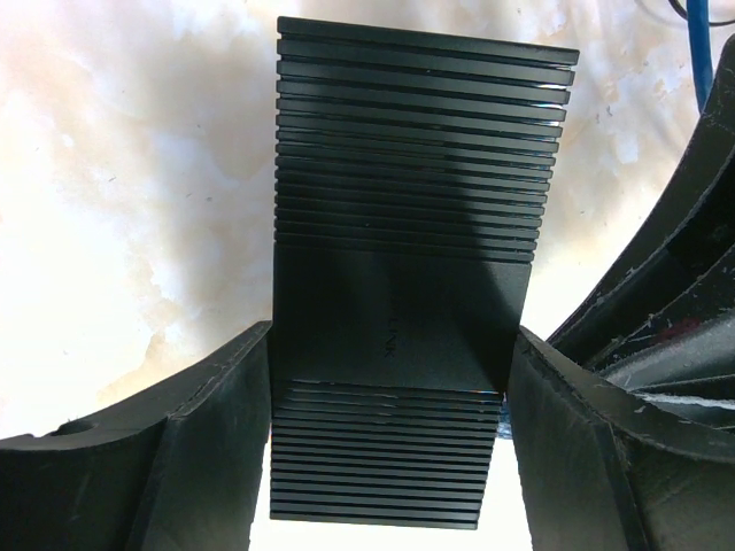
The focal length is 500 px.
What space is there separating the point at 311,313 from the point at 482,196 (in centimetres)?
5.2

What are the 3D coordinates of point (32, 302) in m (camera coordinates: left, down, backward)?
(0.103, 0.008, -0.156)

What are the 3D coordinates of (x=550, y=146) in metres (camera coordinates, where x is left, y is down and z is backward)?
(-0.042, -0.030, -0.112)

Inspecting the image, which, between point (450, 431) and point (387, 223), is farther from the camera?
point (450, 431)

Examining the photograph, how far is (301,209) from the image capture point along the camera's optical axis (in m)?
0.118

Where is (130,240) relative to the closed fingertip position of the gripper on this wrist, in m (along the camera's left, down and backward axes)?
(0.082, -0.030, -0.012)

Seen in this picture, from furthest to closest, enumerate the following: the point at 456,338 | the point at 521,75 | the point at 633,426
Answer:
the point at 456,338
the point at 521,75
the point at 633,426

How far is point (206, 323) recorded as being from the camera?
174mm

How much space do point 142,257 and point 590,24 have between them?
0.196 meters

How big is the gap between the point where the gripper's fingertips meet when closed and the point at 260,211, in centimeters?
6.4

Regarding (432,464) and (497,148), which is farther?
(432,464)

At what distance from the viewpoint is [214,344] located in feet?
0.581

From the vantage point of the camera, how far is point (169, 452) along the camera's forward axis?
7.5cm

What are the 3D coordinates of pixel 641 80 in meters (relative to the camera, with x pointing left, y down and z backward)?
(-0.123, -0.087, -0.215)

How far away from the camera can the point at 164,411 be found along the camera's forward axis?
8.4 cm

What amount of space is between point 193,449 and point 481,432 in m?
0.084

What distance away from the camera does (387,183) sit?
115 mm

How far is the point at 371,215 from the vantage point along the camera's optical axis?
118 mm

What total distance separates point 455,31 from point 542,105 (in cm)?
9.0

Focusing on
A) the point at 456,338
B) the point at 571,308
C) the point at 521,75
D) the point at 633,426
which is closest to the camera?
the point at 633,426

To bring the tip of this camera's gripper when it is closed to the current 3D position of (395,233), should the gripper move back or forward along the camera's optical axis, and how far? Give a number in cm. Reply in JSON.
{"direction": "back", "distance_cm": 2.9}

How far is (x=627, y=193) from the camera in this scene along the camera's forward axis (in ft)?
0.740

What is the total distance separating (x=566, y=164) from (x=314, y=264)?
0.460 feet

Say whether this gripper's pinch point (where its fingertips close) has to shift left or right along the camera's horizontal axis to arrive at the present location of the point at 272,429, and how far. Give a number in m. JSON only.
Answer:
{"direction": "left", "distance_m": 0.033}

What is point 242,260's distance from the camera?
174 mm

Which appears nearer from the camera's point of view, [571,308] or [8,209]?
[8,209]

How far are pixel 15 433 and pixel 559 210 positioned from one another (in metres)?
0.219
